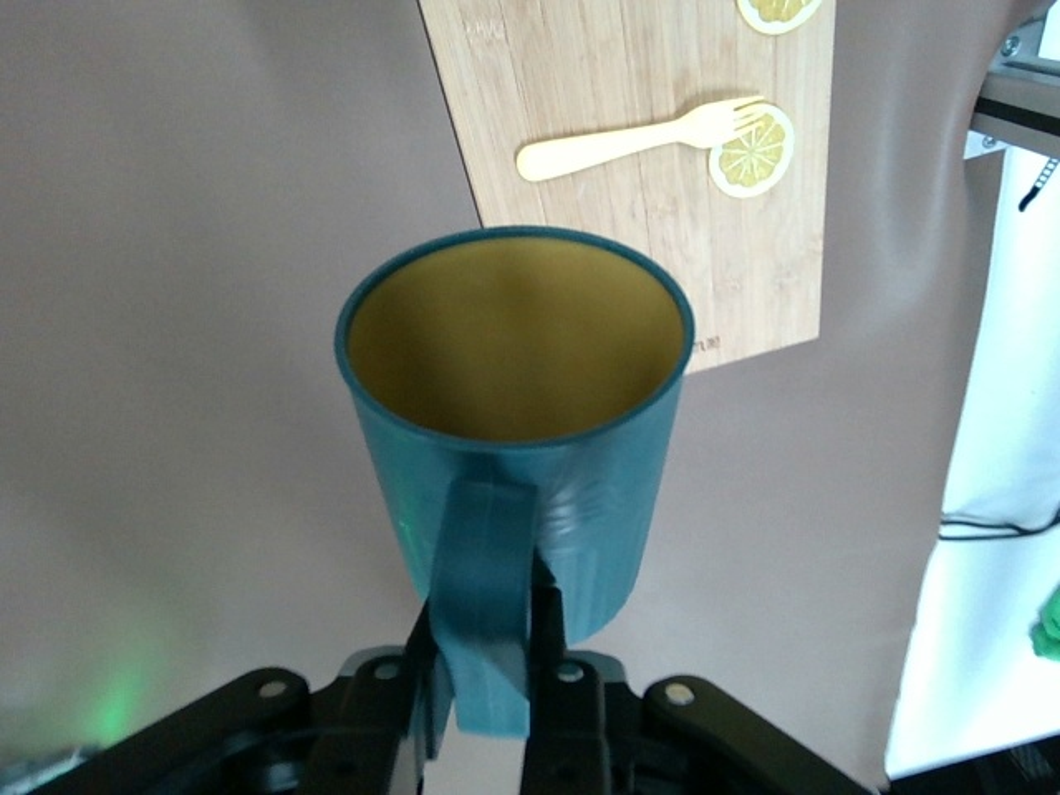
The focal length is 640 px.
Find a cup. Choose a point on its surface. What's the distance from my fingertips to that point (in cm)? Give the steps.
Where the fingertips would meet: at (494, 647), depth ≈ 16.4 cm
Cup: at (514, 356), depth ≈ 21.0 cm
Forward = object depth - fingertip depth = 21.0 - 16.4 = 4.6 cm
Right of the fingertips ≈ 0.4 cm
Down from the fingertips ≈ -7.8 cm
Straight-line distance = √(forward² + right² + down²) = √(4.6² + 0.4² + (-7.8)²) = 9.1 cm
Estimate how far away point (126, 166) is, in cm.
38.4
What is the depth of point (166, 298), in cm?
43.4
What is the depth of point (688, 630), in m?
0.768
